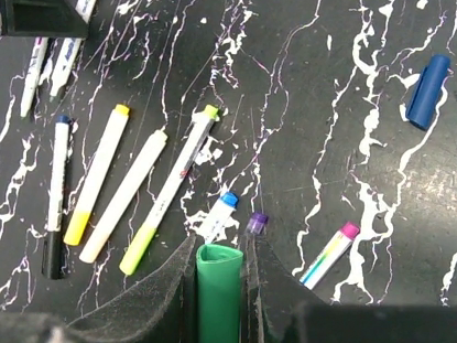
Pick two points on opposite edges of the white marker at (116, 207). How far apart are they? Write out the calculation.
True span ≈ 12.4 cm
Edges: (84, 262), (162, 131)
Span in the image = √((162 − 84)² + (262 − 131)²) = 152 px
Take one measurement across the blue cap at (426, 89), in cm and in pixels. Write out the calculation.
True span ≈ 4.3 cm
Edges: (415, 126), (438, 54)
Span in the image = √((438 − 415)² + (126 − 54)²) = 76 px
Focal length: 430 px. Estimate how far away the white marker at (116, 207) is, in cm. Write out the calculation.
Depth = focal length × true span ÷ span in the image = 430 × 12.4 ÷ 152 = 35.1 cm
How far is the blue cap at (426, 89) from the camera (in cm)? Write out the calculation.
Depth = focal length × true span ÷ span in the image = 430 × 4.3 ÷ 76 = 24.3 cm
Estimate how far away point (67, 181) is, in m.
0.374
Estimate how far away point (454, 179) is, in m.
0.245
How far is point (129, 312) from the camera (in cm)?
7.9
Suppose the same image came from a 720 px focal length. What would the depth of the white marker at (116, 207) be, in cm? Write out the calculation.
Depth = focal length × true span ÷ span in the image = 720 × 12.4 ÷ 152 = 58.7 cm
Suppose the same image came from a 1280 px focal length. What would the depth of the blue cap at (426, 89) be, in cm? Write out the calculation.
Depth = focal length × true span ÷ span in the image = 1280 × 4.3 ÷ 76 = 72.4 cm
